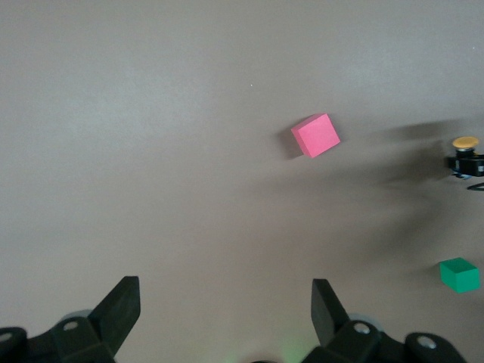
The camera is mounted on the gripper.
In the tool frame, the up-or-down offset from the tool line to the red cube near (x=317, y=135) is 11.8 centimetres up.
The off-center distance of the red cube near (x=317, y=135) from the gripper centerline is 14.1 centimetres right.
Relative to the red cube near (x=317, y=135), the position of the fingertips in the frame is lower.
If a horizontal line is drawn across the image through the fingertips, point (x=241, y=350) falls below it.
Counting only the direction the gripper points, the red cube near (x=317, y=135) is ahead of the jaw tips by 37.5 centimetres.
